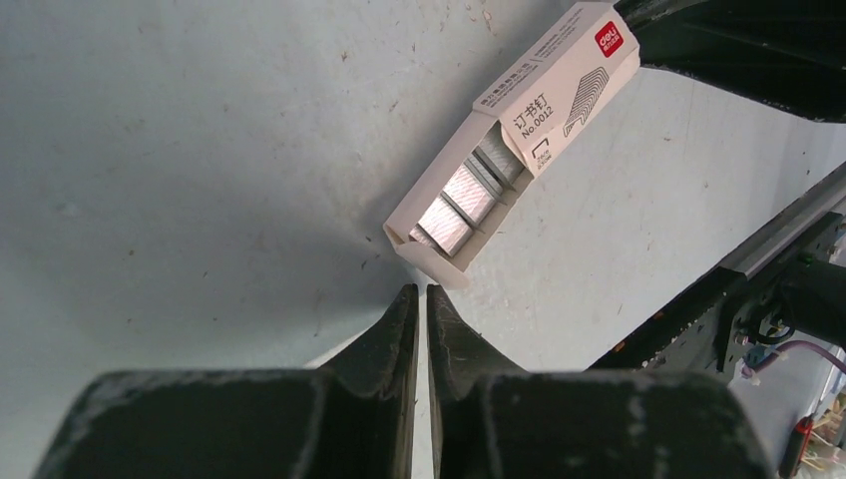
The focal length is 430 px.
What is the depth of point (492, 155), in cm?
14.0
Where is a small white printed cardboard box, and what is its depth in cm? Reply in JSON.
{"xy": [565, 79], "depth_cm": 13.3}
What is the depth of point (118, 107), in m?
0.09
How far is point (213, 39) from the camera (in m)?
0.10
